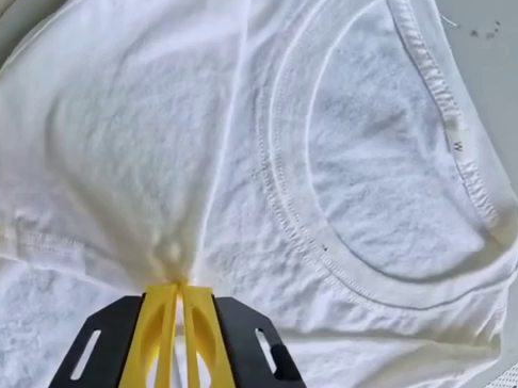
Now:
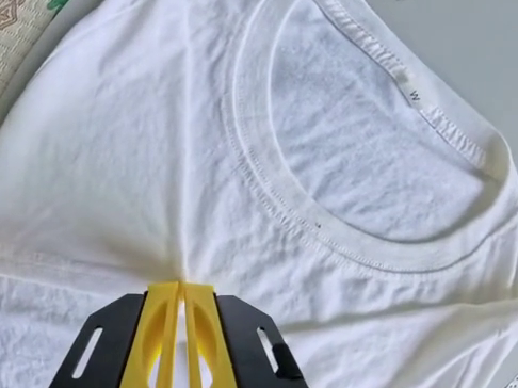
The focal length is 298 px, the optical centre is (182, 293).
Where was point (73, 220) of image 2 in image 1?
[64, 189]
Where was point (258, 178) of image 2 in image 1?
[278, 188]
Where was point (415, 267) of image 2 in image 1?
[400, 302]
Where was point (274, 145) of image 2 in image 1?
[304, 157]
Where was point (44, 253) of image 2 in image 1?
[28, 219]
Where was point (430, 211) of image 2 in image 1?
[429, 256]
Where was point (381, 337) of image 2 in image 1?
[351, 354]
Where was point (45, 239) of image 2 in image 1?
[30, 204]
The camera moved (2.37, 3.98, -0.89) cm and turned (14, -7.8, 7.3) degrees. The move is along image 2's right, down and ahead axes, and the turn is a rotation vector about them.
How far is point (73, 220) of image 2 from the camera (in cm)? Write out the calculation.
Same point in image 1: (64, 189)
Lens distortion: too large to triangulate
Estimated depth ≈ 20.0 cm
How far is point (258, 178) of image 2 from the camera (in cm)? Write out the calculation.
Same point in image 1: (278, 188)
Lens distortion: too large to triangulate
Estimated depth ≈ 16.3 cm
